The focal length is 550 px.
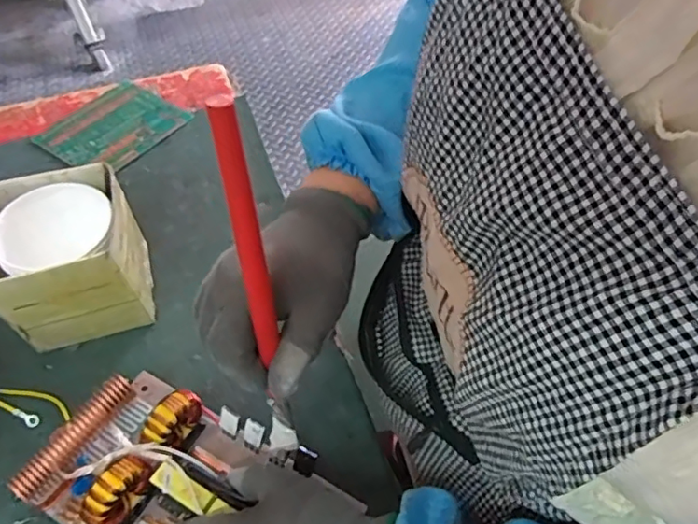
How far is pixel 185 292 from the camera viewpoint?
0.549 metres

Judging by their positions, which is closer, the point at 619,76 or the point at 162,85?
the point at 619,76

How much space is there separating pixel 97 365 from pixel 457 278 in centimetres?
38.8

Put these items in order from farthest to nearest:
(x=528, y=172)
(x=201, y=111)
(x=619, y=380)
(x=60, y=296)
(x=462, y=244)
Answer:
1. (x=201, y=111)
2. (x=60, y=296)
3. (x=462, y=244)
4. (x=528, y=172)
5. (x=619, y=380)

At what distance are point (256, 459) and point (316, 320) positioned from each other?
169mm

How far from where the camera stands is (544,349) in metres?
0.190

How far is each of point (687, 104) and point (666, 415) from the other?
0.088 m

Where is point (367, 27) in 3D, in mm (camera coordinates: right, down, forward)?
(75, -944, 2258)

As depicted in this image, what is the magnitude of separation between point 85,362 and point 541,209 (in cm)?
45.3

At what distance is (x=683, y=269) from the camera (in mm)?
152

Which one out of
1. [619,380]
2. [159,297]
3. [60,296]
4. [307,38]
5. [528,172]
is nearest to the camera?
[619,380]

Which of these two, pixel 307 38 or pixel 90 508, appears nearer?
pixel 90 508

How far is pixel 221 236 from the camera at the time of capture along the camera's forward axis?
589 millimetres

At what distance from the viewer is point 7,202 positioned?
48.9 centimetres

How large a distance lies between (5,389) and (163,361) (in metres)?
0.136

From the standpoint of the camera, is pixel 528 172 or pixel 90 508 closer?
pixel 528 172

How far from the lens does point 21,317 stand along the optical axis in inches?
18.22

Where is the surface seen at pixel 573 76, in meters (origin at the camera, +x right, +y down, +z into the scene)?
(0.073, -0.060, 0.179)

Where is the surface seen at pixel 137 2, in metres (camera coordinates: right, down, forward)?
(-0.961, -1.181, 2.582)

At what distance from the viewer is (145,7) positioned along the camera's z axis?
2.560 metres

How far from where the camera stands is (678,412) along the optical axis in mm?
150

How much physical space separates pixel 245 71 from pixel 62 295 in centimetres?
180.2

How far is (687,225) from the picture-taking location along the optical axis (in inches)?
5.86
